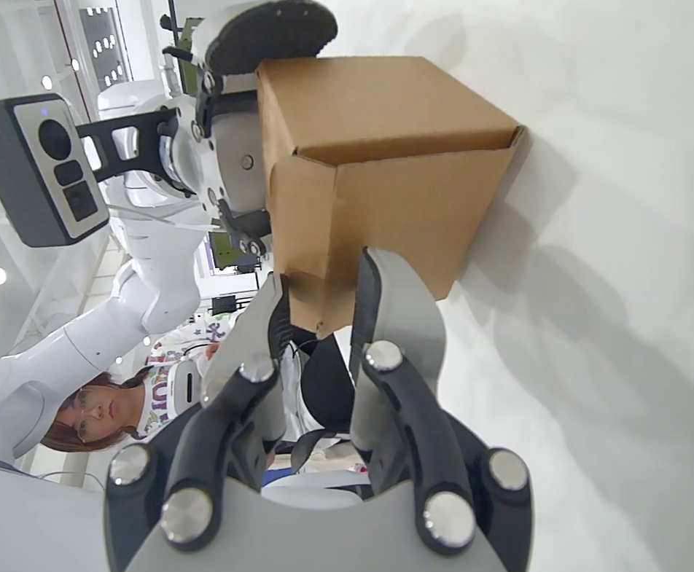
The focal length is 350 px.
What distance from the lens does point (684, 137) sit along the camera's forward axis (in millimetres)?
73

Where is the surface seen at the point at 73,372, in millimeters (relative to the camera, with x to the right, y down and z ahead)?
(-404, 128, 486)

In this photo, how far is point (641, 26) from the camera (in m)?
0.075

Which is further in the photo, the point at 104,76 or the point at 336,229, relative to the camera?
the point at 104,76

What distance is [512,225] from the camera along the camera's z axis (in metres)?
0.132

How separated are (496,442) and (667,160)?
0.452ft

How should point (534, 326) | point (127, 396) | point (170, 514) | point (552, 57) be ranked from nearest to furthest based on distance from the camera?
point (170, 514), point (552, 57), point (534, 326), point (127, 396)

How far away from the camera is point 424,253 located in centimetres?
14.4

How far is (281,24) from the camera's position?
13.5 centimetres

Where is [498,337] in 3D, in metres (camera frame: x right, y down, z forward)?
(0.065, 0.022, 0.152)

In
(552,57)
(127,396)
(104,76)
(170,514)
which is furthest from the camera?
(104,76)

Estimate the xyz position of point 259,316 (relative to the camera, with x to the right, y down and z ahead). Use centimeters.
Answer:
(-2.7, 0.9, 10.4)

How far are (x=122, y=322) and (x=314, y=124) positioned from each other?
1.721 ft

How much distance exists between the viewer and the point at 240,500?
0.201 ft

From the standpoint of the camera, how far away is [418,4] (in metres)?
0.159

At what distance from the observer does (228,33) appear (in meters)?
0.129

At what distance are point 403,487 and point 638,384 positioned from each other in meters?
0.077

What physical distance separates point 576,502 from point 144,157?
288 mm

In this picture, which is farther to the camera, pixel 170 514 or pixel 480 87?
pixel 480 87

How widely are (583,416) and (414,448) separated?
0.081 meters

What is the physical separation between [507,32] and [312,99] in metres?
0.072

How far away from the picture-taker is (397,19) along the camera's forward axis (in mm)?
180
